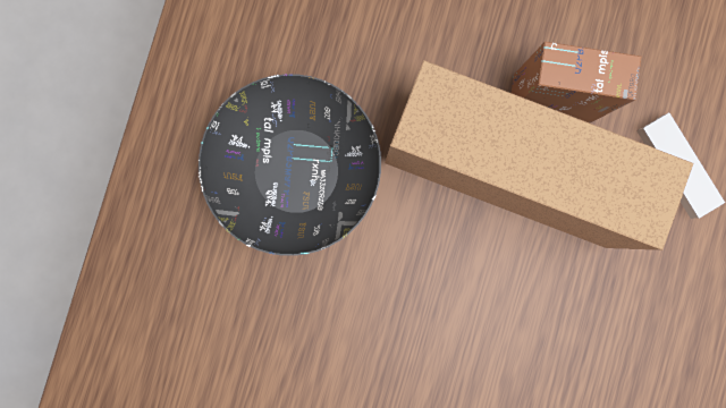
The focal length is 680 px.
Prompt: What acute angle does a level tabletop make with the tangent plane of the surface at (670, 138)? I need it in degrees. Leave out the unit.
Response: 0

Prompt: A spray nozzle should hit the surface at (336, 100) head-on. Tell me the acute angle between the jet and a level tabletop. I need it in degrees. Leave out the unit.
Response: 24

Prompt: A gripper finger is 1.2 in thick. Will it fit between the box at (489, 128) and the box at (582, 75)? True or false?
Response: false

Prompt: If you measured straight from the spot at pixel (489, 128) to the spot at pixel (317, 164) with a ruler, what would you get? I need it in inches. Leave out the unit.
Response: 6.1

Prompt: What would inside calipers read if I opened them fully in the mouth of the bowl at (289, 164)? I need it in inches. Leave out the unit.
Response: 5.1

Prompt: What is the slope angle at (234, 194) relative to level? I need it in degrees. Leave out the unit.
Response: 52

